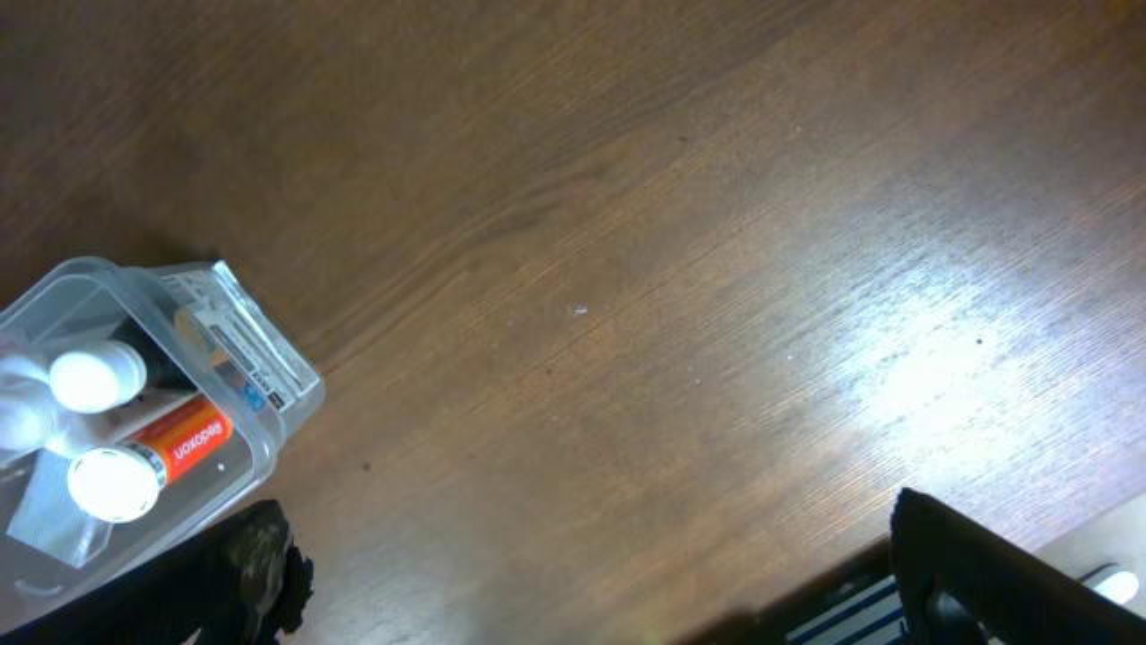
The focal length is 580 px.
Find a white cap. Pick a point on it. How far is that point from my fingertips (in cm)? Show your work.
Where the fingertips would meet: pixel (566, 534), depth ≈ 9.5 cm
White cap: pixel (97, 377), depth ≈ 25.2 cm
Ahead = object depth − fingertip depth = 25.2 − 9.5 = 15.7 cm
Right of the fingertips ≈ -20.6 cm
Down from the fingertips ≈ -1.0 cm
Total distance = √(ahead² + right² + down²) = √(15.7² + (-20.6)² + (-1.0)²) = 25.9 cm
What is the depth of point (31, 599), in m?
0.418
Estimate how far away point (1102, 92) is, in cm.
32.5
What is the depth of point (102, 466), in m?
0.234
